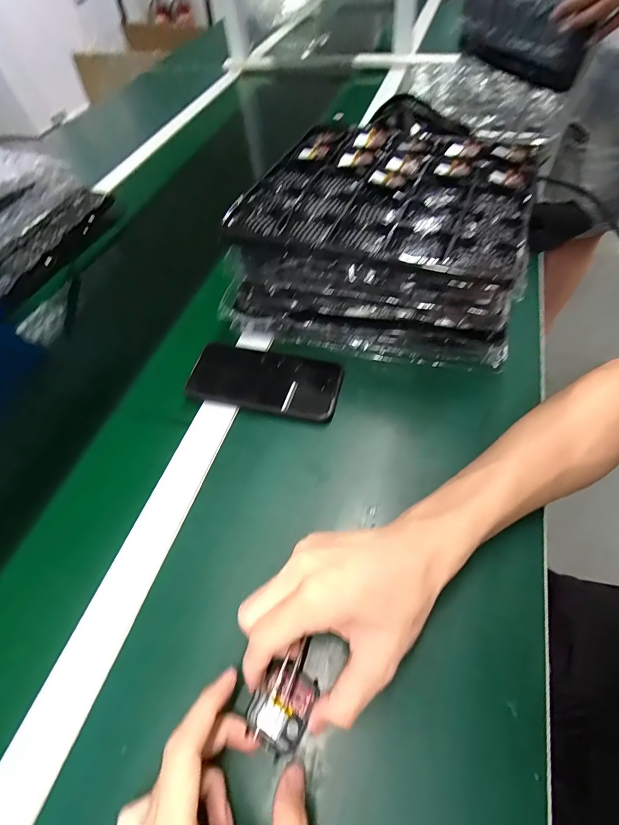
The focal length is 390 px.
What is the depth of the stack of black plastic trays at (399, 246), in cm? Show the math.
Edge pixels: (222, 230), (528, 230)
Actual span ~ 36.0 cm
Span in pixels = 528 - 222 = 306 px
Distance from the camera = focal length * actual span / span in pixels = 390 * 36.0 / 306 = 45.9 cm
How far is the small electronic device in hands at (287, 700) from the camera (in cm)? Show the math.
Edge pixels: (299, 657), (262, 746)
Actual span ~ 6.5 cm
Span in pixels = sqrt((299 - 262)**2 + (746 - 657)**2) = 96 px
Distance from the camera = focal length * actual span / span in pixels = 390 * 6.5 / 96 = 26.4 cm
